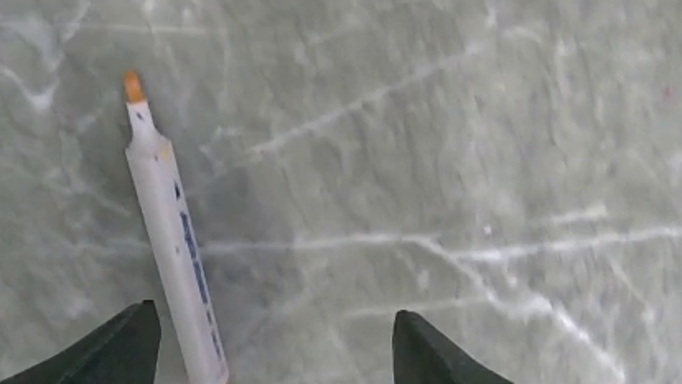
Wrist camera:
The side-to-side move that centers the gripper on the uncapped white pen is 3.2 cm to the left.
